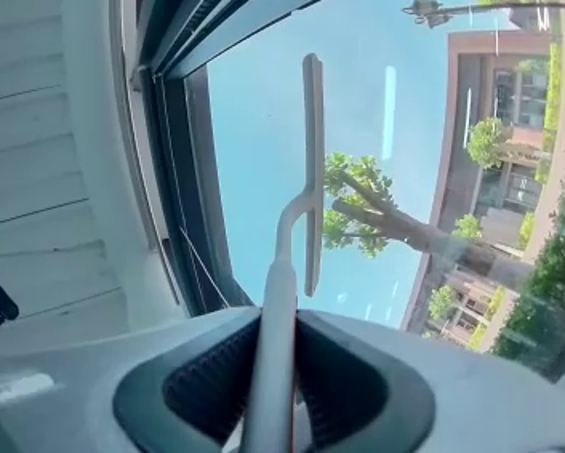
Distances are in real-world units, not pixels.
A straight line from the spot at pixel (72,148) to the spot at pixel (108,205) would be 0.42 m long.
A straight line from the spot at pixel (80,224) to the spot at pixel (124,167) would be 0.60 m long.
A straight line from the spot at pixel (108,157) to the spot at pixel (63,122) would be 0.42 m long.
The spot at pixel (72,148) sits 1.09 m from the camera.
